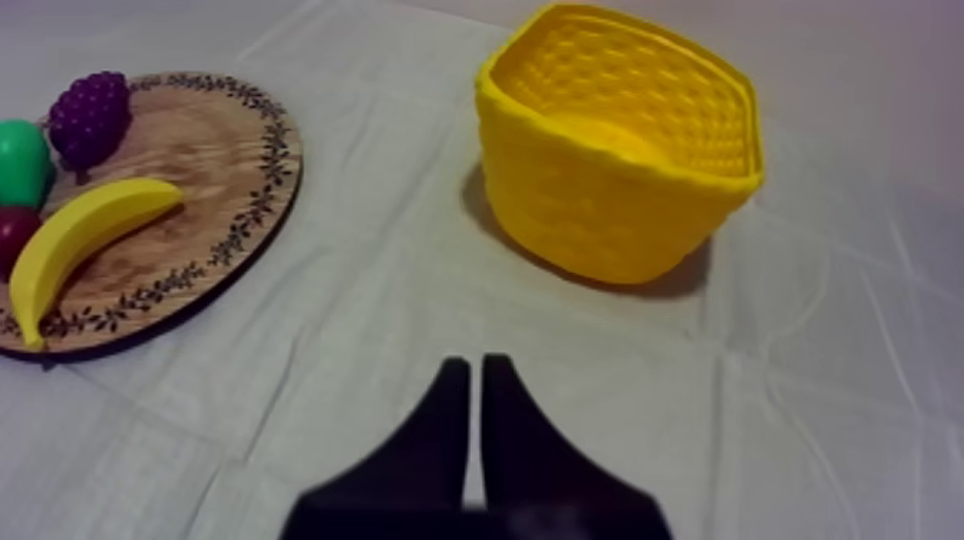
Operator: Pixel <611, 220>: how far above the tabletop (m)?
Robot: Approximately 0.063 m
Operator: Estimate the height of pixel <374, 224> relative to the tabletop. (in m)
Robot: Approximately 0.000 m
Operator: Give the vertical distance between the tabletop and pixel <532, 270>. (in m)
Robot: Approximately 0.000 m
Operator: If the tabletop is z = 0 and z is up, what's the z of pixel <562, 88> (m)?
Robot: Approximately 0.035 m
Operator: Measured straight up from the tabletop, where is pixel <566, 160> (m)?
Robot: Approximately 0.095 m
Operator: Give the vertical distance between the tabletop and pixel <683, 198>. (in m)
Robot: Approximately 0.096 m
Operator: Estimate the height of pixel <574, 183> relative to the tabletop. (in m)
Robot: Approximately 0.081 m
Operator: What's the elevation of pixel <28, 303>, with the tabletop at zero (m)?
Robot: Approximately 0.034 m
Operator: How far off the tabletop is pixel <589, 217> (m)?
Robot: Approximately 0.061 m
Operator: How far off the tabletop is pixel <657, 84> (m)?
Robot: Approximately 0.060 m
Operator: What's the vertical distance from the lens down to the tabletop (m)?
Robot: Approximately 0.264 m
